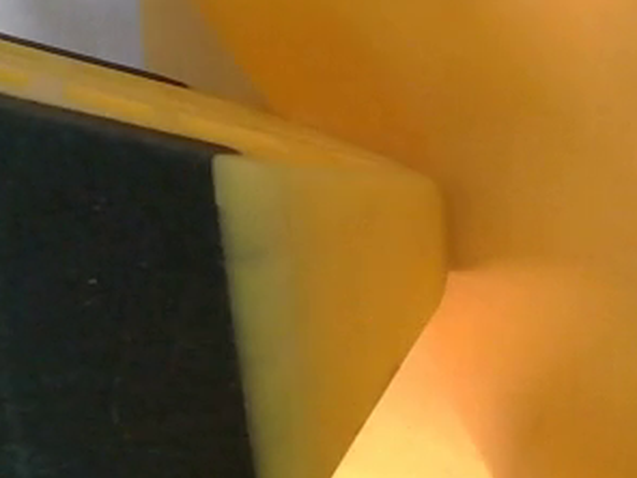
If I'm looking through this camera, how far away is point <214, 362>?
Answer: I'd estimate 6.8 cm.
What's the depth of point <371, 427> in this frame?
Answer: Point <371, 427> sits about 11.9 cm away.
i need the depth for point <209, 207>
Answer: Roughly 6.4 cm from the viewpoint.
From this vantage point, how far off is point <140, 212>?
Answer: Somewhere near 6.2 cm.
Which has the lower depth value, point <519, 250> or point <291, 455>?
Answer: It looks like point <291, 455> is nearer.
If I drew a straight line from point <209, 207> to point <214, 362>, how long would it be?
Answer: Roughly 1.3 cm.
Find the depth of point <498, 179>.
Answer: Somewhere near 9.6 cm.
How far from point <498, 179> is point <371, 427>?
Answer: Estimated: 4.2 cm.
